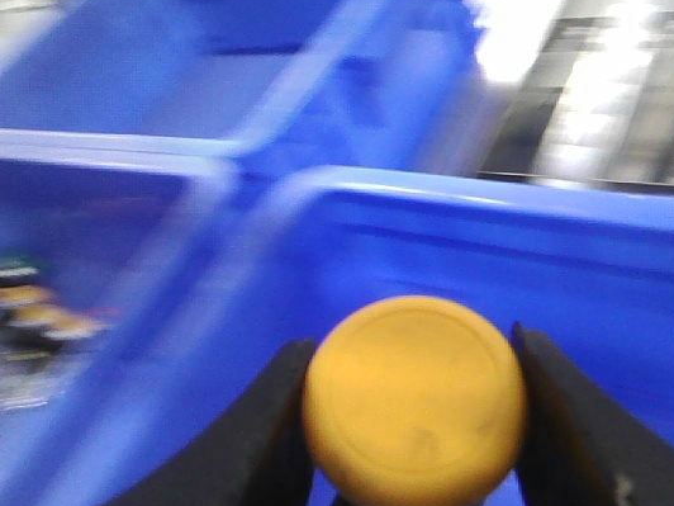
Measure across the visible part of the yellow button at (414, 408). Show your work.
Real size ≈ 3.4 cm
Opposite edges: (303, 408), (525, 408)
Size in the image = 525 - 303 = 222 px
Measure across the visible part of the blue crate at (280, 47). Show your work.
Real size ≈ 45.7 cm
Opposite edges: (29, 49), (471, 49)
Size in the image = 471 - 29 = 442 px
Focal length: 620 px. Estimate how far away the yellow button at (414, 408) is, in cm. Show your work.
Distance from the camera = focal length * real size / size in the image = 620 * 3.4 / 222 = 9.5 cm
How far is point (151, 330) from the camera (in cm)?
31.2
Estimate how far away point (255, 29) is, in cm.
75.8
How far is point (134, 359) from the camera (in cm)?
30.5
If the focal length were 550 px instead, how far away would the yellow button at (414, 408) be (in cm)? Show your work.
Distance from the camera = focal length * real size / size in the image = 550 * 3.4 / 222 = 8.4 cm
